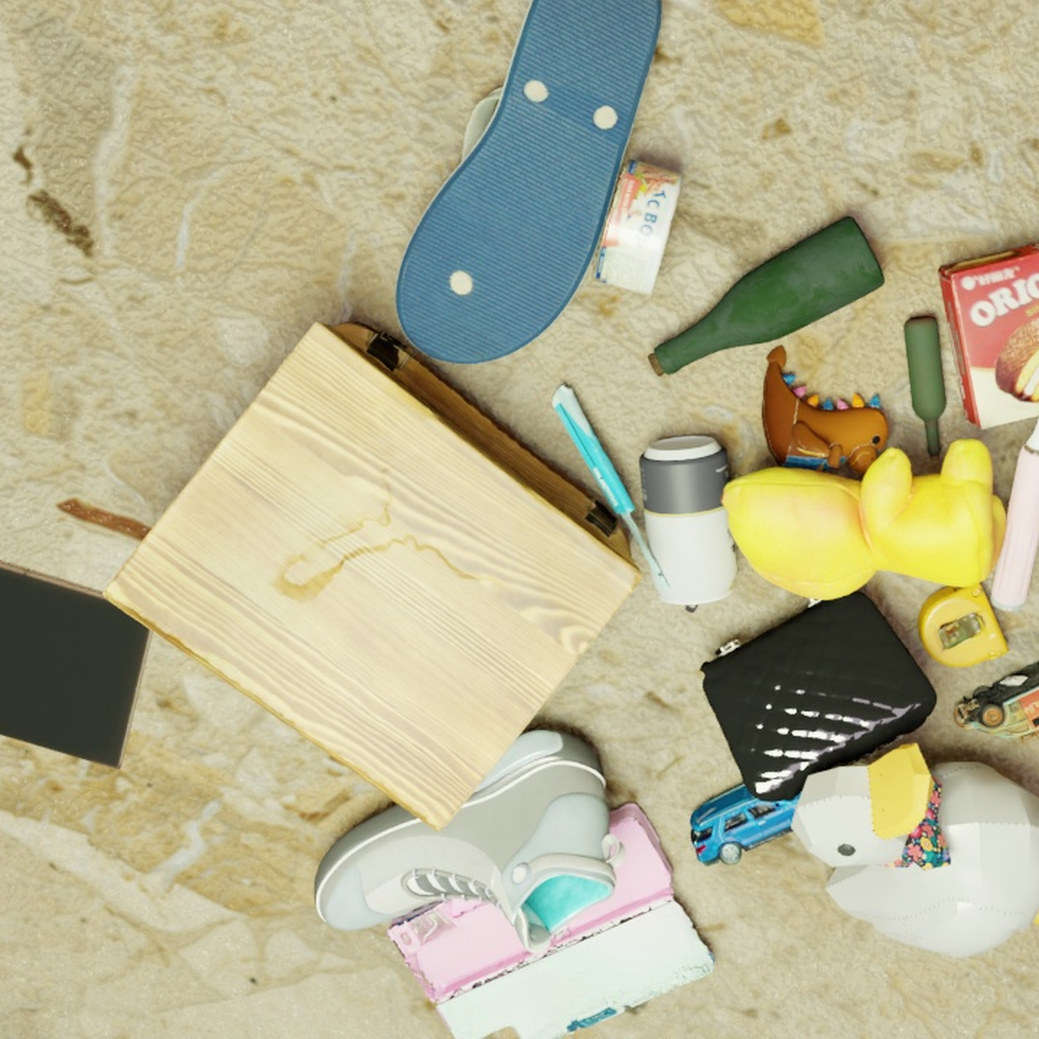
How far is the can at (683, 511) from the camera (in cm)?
97.3
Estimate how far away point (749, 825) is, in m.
1.017
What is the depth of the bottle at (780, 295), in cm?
93.6
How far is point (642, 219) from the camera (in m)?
0.885
